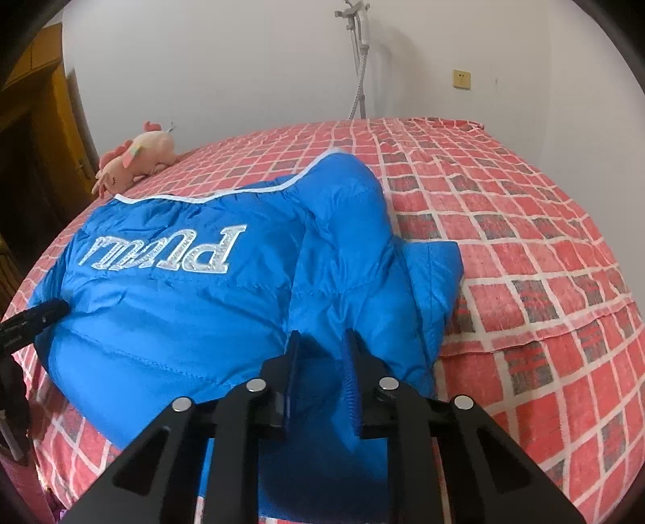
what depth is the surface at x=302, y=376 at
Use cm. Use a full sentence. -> Looking through the camera, the surface at x=302, y=376 is about 11.1 cm away.
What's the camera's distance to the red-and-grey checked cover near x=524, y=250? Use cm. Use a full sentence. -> Looking through the camera, the red-and-grey checked cover near x=524, y=250 is about 19.0 cm away.
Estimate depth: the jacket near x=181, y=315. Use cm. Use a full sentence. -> From where the picture was taken, the jacket near x=181, y=315 is about 12.6 cm away.
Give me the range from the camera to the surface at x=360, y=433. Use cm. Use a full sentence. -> In camera coordinates, the surface at x=360, y=433 has a depth of 6.5 cm.
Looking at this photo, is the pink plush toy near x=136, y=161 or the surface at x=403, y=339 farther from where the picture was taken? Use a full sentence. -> From the camera's viewpoint, the farther of the pink plush toy near x=136, y=161 and the surface at x=403, y=339 is the pink plush toy near x=136, y=161.
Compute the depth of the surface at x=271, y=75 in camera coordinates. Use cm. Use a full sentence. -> The range from the camera to the surface at x=271, y=75 is 81.4 cm.
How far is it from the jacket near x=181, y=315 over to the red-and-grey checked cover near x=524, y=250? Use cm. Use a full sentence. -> Taking depth into account, the jacket near x=181, y=315 and the red-and-grey checked cover near x=524, y=250 are 29.8 cm apart.
